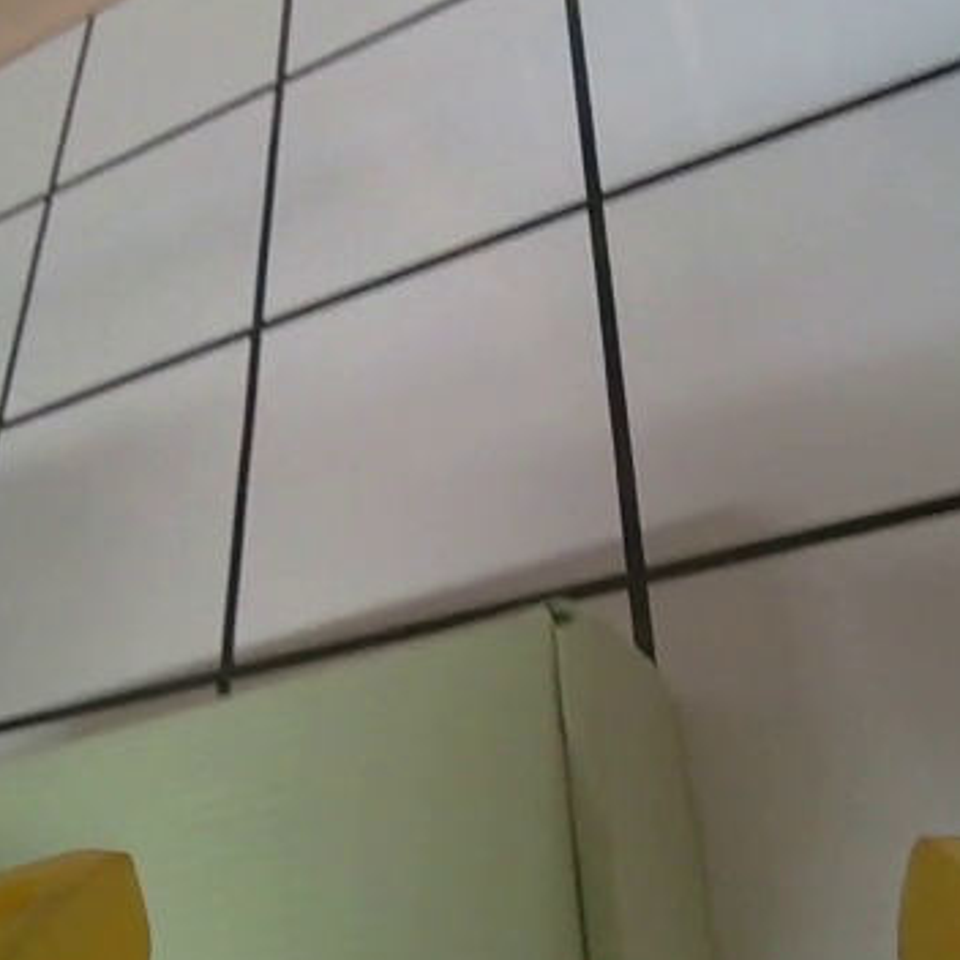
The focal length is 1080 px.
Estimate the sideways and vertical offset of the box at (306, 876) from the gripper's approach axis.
left by 3.1 cm and down by 5.0 cm

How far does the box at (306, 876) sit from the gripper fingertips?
7.8 cm

